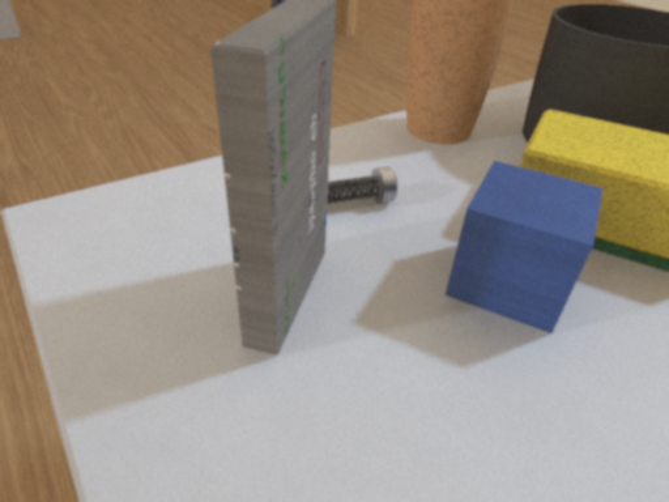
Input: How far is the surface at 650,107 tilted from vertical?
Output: 2°
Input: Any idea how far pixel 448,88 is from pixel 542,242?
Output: 15.1 centimeters
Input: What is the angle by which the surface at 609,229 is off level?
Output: 90°
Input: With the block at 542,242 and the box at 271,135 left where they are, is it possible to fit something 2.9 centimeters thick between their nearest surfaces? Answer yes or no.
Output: yes
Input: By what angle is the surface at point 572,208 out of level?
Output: 0°
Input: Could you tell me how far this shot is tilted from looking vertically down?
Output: 52°
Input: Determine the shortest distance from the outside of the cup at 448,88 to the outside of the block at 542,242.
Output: 9.8 centimeters
